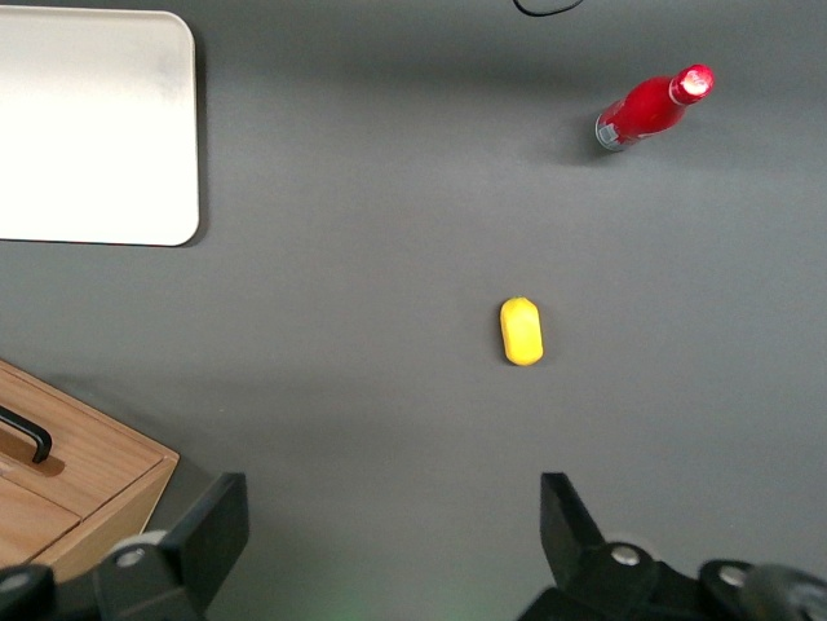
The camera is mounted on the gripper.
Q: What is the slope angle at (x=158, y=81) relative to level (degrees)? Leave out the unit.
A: 1
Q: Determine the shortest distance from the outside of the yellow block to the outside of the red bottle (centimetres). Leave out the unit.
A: 19.1
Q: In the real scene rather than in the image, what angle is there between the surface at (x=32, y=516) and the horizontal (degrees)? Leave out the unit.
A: 89
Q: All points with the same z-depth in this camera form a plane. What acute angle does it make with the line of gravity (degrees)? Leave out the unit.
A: 81
